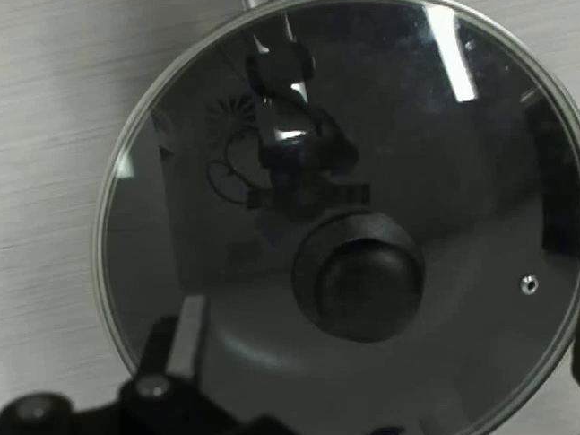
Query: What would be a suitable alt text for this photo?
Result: A wrist-camera view looking down at a round glass lid on a pale, wood-grained surface, with reflections in the glass.
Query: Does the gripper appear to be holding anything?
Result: No, nothing visible
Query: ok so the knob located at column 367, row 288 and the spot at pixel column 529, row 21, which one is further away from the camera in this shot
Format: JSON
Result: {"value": "spot at pixel column 529, row 21"}
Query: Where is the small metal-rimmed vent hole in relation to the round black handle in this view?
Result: The vent hole is to the right of the round black handle.
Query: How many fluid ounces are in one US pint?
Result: There are 16 US fluid ounces in one US pint.
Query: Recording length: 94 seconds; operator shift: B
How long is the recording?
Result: The recording is 94 seconds long.
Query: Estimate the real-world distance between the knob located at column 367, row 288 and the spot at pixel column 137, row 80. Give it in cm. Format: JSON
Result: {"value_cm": 21.2}
